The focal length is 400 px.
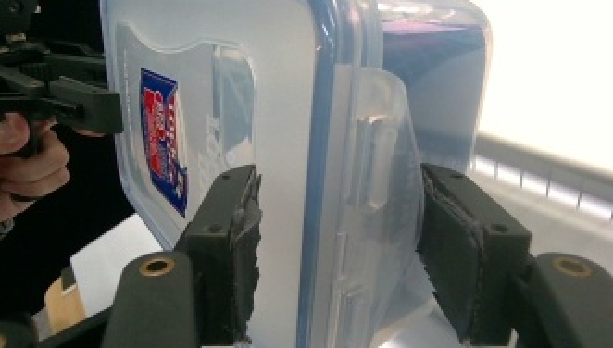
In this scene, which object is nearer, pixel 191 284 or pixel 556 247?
pixel 191 284

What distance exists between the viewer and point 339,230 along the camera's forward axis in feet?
0.297

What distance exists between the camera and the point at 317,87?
0.080m

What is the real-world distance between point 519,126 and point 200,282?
46.4cm

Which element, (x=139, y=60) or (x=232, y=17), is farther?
(x=139, y=60)

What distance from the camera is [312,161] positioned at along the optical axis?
0.282ft

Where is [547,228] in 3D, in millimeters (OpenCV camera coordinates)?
(205, 47, 343)

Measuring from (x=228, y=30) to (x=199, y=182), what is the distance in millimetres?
74

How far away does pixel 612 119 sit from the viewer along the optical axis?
15.25 inches

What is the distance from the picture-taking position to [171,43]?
17.0 centimetres

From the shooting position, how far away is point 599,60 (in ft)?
1.283

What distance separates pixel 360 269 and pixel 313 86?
1.77 inches

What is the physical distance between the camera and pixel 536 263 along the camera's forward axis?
0.069 m

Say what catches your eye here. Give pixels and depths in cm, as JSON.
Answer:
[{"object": "container", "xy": [228, 73], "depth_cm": 12.2}]

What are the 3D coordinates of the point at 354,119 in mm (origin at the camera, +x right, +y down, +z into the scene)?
(10, -11, 83)

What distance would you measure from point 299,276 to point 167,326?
43mm

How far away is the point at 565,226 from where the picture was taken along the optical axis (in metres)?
0.339

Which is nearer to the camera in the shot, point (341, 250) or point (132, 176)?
point (341, 250)
